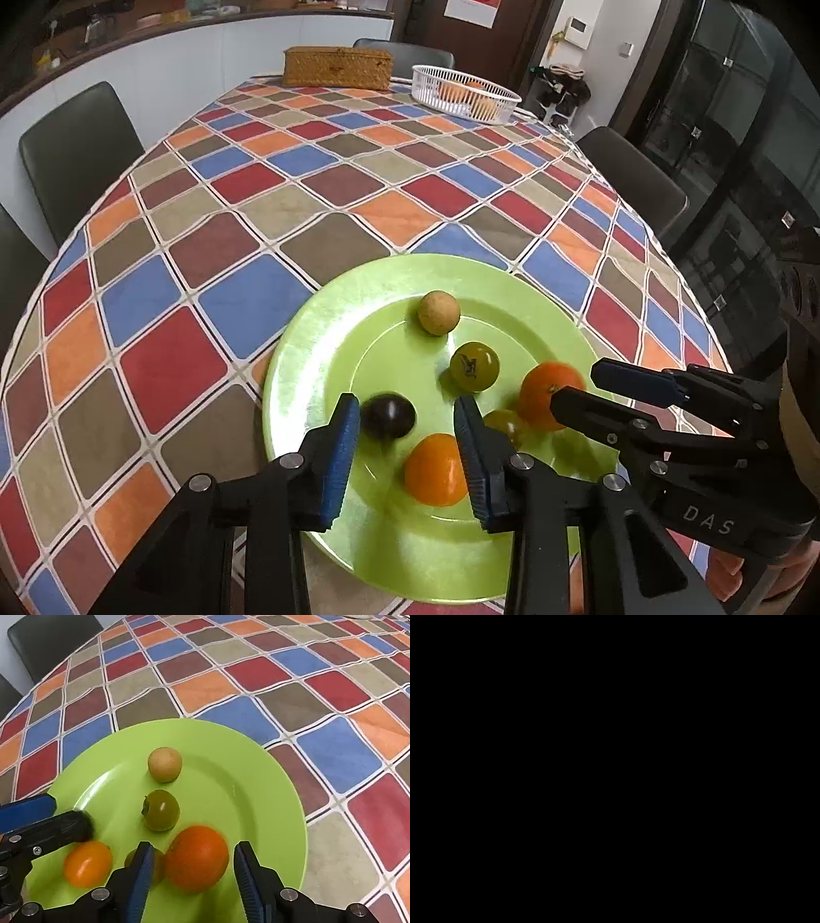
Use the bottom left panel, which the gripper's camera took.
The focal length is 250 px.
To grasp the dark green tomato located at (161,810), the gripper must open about 2.6 centimetres.
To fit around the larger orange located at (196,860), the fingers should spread 3.4 centimetres.
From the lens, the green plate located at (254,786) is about 17.5 centimetres away.
